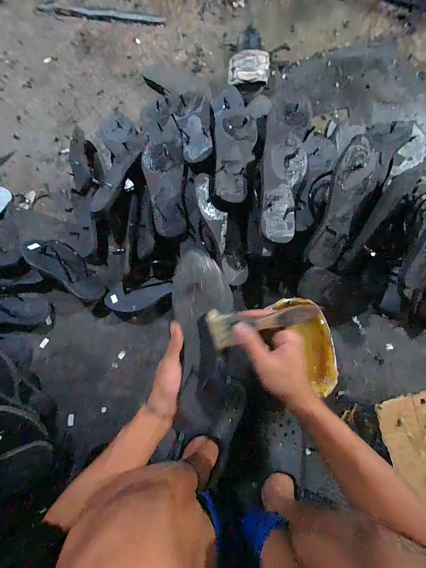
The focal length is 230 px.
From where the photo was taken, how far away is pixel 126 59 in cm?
75.6

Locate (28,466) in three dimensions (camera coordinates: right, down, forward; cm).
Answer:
(-35.8, 35.5, 43.4)

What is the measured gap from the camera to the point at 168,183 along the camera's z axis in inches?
19.90

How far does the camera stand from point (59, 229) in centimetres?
64.2

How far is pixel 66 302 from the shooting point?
1.870 feet

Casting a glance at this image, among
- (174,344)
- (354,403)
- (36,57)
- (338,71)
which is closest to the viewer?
(174,344)

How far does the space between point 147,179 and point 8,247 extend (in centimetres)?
45.3

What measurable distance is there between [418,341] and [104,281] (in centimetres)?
75.9

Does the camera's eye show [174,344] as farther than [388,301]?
No

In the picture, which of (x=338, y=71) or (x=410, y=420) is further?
(x=338, y=71)

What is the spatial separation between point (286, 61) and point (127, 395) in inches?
41.45

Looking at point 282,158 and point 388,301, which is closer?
point 282,158

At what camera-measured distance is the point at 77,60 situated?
0.759 m

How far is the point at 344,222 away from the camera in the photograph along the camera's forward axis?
1.469 ft

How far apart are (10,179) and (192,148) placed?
0.599 metres

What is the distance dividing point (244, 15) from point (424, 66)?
1.915ft

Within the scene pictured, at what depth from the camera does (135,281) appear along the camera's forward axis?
1.805 feet

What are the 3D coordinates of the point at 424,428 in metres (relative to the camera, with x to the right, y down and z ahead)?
(0.449, 0.308, 0.486)

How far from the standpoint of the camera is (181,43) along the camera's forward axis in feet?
2.449

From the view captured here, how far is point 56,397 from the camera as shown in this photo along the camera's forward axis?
508 millimetres

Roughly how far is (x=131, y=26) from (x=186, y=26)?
0.628 ft

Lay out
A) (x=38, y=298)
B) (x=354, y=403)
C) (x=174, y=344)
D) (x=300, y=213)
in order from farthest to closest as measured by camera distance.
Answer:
1. (x=38, y=298)
2. (x=354, y=403)
3. (x=300, y=213)
4. (x=174, y=344)

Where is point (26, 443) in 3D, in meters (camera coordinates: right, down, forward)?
(-0.371, 0.316, 0.444)
